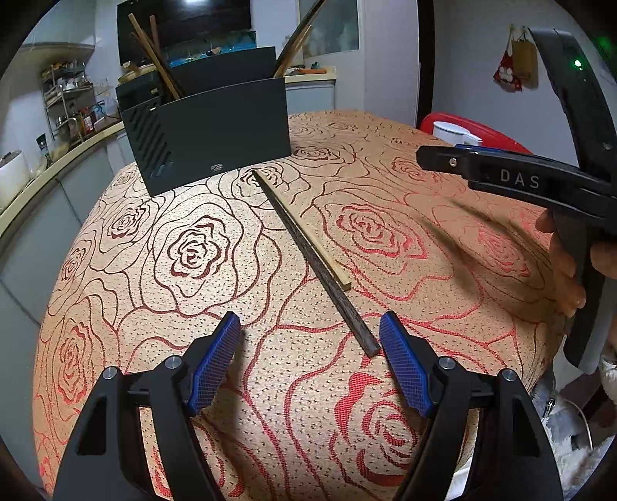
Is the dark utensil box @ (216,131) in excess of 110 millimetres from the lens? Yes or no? yes
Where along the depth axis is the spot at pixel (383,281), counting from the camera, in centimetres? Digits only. 14.7
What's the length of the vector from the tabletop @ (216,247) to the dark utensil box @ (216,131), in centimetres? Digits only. 16.8
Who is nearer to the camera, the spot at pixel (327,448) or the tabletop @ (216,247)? spot at pixel (327,448)
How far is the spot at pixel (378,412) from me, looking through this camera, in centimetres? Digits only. 9.0
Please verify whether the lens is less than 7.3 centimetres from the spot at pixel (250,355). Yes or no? no
